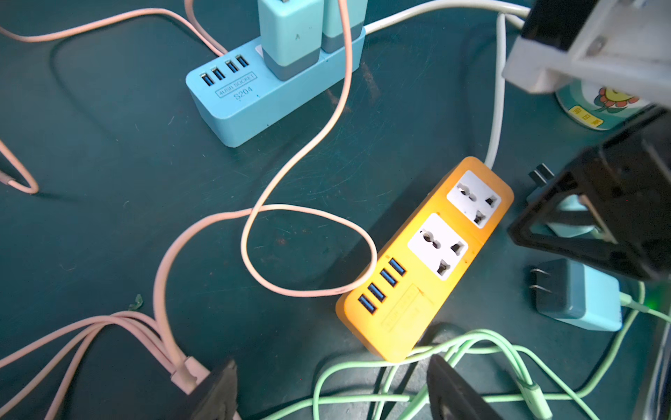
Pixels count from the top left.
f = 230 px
Please tell me the depth of the surface at (396, 83) as seen from the camera. Give it in centimetres. Answer in a sentence.
The surface at (396, 83) sits about 23.8 centimeters away.
Please tell me the depth of the surface at (253, 78) as seen from the camera. Give it in centimetres. Answer in a sentence.
The surface at (253, 78) sits about 17.9 centimeters away.
Please tell me the depth of the surface at (460, 93) as seen from the camera. Give it in centimetres. Answer in a sentence.
The surface at (460, 93) sits about 24.6 centimeters away.
Please tell me the depth of the surface at (467, 154) as seen from the camera. Give it in centimetres. Answer in a sentence.
The surface at (467, 154) sits about 22.5 centimeters away.
